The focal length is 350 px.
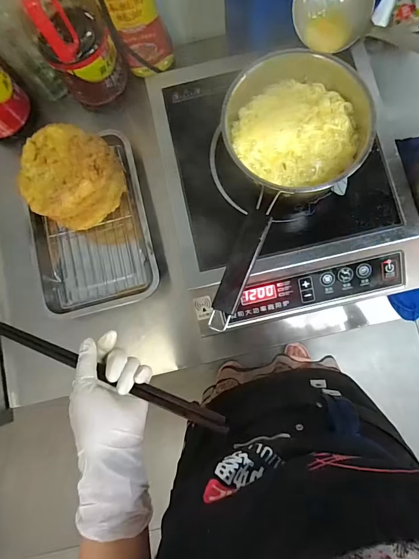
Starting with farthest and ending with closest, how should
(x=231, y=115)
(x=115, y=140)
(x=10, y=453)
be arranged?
1. (x=10, y=453)
2. (x=115, y=140)
3. (x=231, y=115)

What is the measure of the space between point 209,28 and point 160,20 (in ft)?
0.281

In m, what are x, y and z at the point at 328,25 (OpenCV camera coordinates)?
(0.122, -0.257, 0.338)

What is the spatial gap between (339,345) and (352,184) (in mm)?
936

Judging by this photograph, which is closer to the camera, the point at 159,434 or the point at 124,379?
the point at 124,379

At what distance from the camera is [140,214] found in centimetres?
61.7

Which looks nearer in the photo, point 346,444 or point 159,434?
point 346,444

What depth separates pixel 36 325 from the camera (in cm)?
72.6

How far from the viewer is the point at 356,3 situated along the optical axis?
32.1cm

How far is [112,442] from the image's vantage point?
0.335m

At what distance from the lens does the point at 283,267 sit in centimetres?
49.0

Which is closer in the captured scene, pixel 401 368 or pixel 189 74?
pixel 189 74

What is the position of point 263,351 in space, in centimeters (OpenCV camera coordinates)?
(21.0, 27.2, 130.6)

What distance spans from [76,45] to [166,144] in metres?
0.204

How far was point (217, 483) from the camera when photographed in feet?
0.987

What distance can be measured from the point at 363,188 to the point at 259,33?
285 millimetres

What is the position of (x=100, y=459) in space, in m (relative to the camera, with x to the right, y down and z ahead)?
(-0.098, 0.165, 0.331)

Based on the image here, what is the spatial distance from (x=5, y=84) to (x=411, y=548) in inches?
30.89

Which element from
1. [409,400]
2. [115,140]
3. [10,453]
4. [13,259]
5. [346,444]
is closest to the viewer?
[346,444]

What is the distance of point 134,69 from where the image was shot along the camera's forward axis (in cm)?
66.7

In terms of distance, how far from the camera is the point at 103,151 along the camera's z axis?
1.767 ft

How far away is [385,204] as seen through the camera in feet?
1.593

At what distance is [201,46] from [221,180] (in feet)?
0.990
